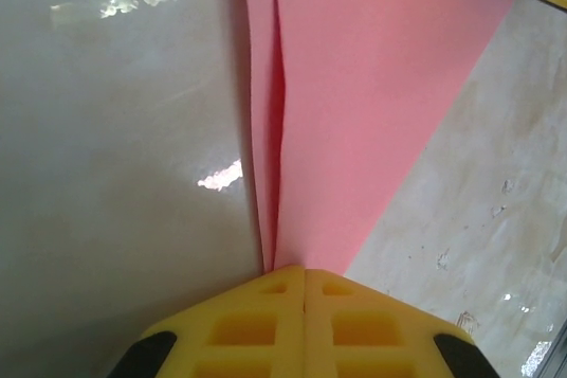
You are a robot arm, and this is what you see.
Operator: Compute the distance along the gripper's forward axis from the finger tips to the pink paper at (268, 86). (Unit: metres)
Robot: around 0.006 metres
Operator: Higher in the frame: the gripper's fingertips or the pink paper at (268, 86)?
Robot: the pink paper at (268, 86)
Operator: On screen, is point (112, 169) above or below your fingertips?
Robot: above
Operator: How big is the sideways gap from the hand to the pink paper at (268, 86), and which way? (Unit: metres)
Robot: 0.007 metres to the left
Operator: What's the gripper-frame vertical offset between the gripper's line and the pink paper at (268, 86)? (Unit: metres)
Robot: 0.046 metres up
